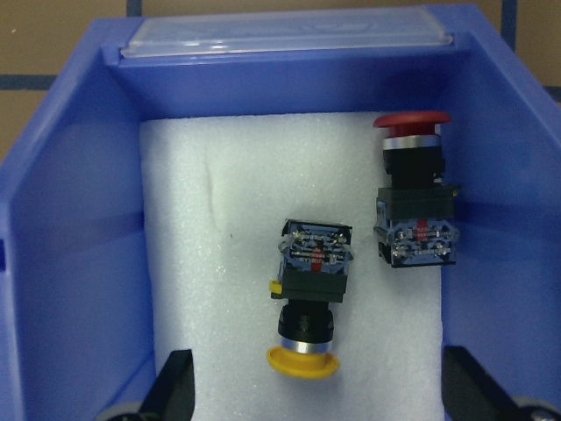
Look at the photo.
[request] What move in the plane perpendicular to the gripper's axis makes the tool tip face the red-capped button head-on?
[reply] right 53 mm, up 97 mm
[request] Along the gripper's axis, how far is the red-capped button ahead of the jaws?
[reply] 58 mm
